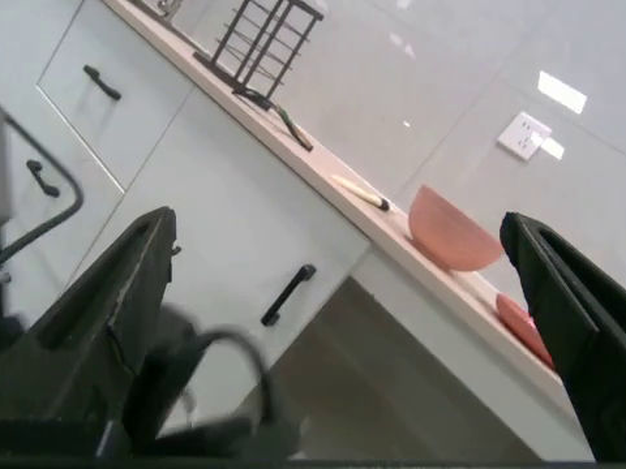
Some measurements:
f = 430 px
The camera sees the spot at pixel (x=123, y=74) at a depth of thirty inches.
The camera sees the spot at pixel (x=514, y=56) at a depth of thirty-nine inches.
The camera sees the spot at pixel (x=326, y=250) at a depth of twenty-two inches.
